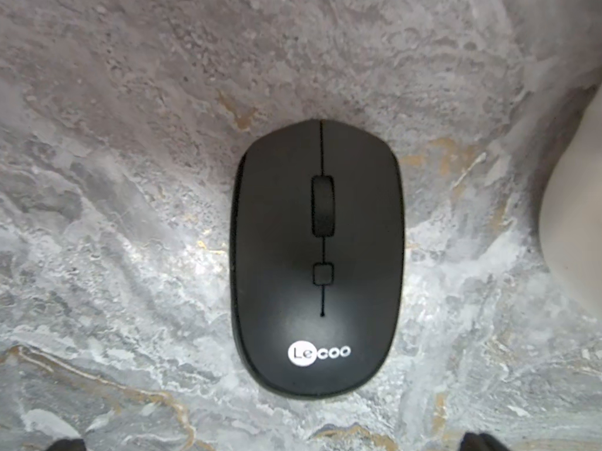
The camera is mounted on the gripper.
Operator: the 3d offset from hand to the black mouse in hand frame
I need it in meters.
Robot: right 0.013, then up 0.029, then forward 0.044
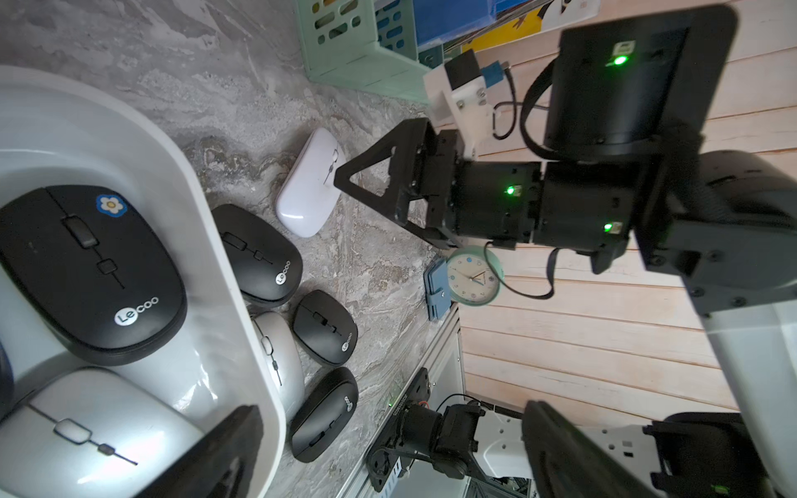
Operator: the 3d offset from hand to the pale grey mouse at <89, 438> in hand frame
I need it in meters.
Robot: left 0.159, then down 0.059, then forward 0.028
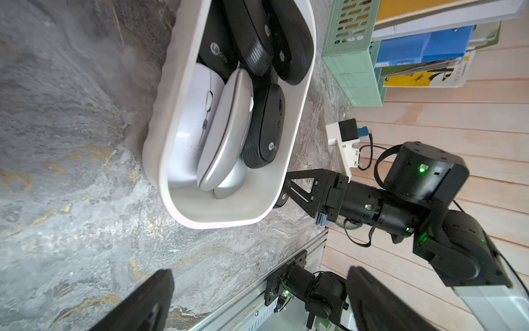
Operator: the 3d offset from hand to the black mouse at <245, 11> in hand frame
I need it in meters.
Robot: left 0.012, then up 0.129, then forward 0.134
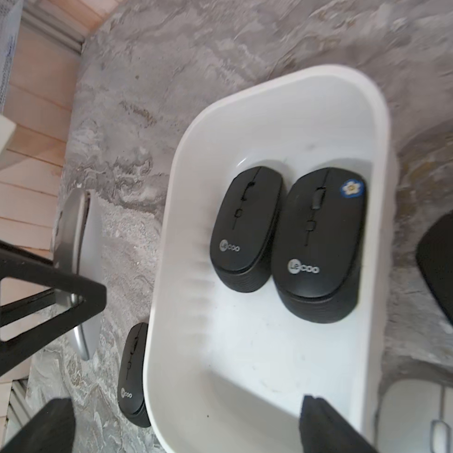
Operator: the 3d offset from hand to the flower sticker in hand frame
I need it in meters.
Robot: right 0.104, then up 0.024, then forward 0.129
